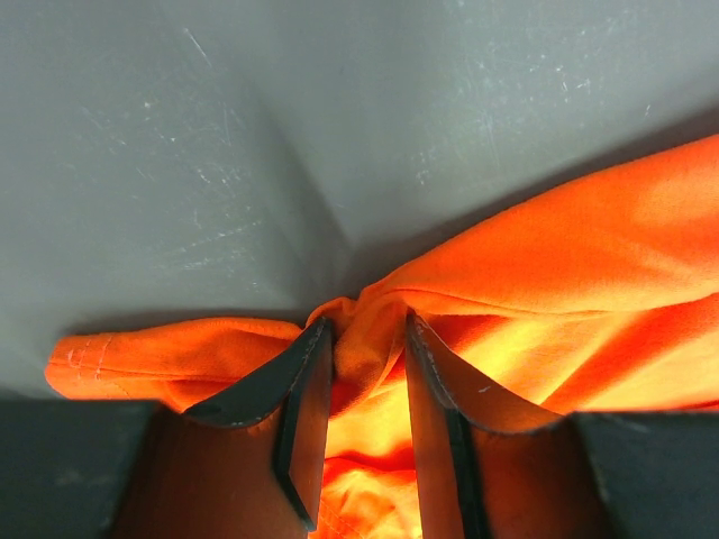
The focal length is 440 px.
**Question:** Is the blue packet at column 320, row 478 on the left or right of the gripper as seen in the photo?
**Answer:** I'd need a view that shows the blue packet, and this one doesn't.

